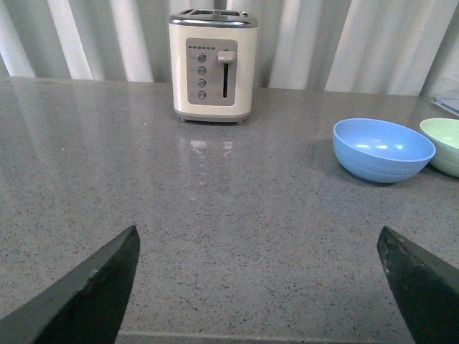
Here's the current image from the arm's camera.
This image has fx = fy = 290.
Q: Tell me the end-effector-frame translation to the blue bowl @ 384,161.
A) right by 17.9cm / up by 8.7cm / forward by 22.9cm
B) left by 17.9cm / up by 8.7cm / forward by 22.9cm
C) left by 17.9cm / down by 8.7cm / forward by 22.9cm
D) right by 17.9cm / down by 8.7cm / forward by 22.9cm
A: D) right by 17.9cm / down by 8.7cm / forward by 22.9cm
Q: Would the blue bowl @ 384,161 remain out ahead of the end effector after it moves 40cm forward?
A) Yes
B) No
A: B) No
